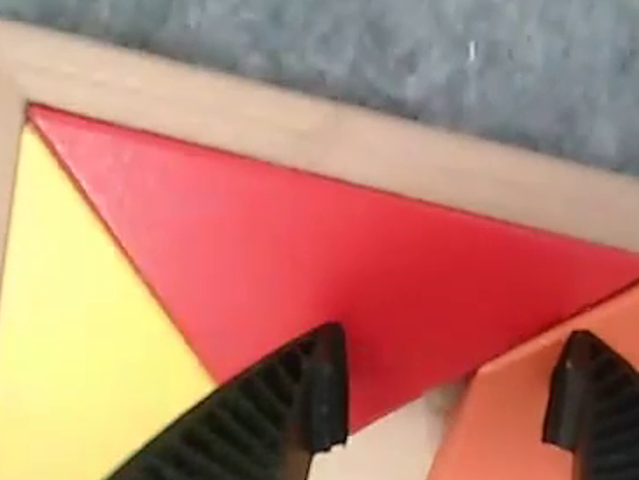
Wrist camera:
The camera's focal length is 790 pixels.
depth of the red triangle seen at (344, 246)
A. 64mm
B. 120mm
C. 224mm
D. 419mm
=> B.
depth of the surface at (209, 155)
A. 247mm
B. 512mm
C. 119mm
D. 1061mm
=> C.
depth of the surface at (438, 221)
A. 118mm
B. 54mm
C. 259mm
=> A.
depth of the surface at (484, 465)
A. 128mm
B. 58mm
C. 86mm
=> A.
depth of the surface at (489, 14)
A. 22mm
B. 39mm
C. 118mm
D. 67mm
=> C.
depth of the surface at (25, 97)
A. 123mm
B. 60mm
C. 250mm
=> A.
